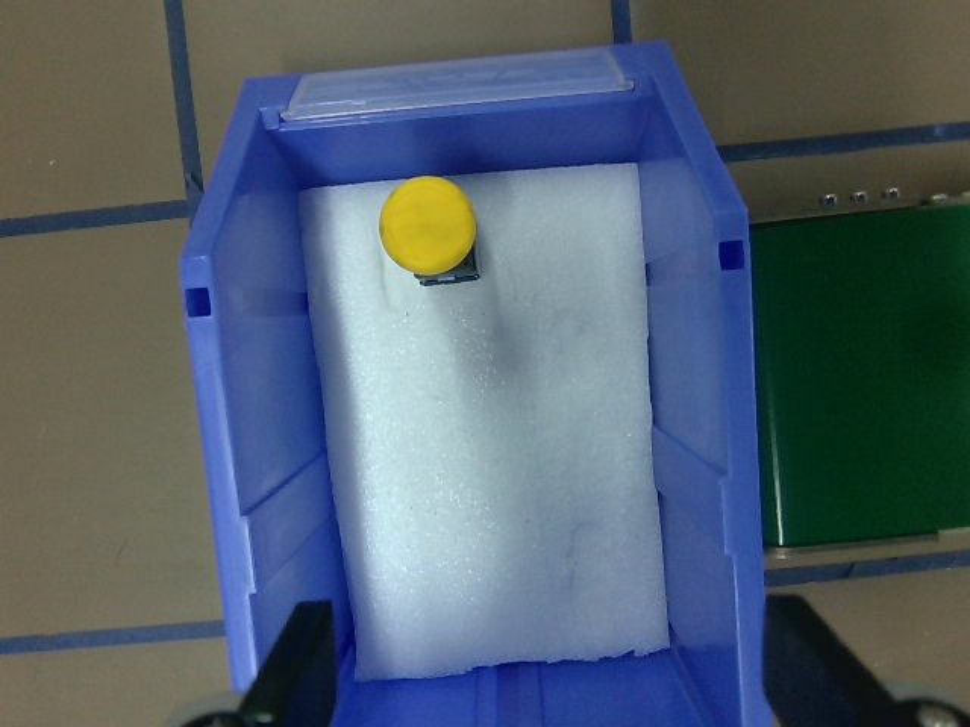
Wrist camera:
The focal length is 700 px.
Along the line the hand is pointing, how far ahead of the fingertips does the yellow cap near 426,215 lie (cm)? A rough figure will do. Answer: 12 centimeters
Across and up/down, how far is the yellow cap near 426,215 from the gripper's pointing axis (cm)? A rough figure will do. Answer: left 4 centimeters / up 10 centimeters
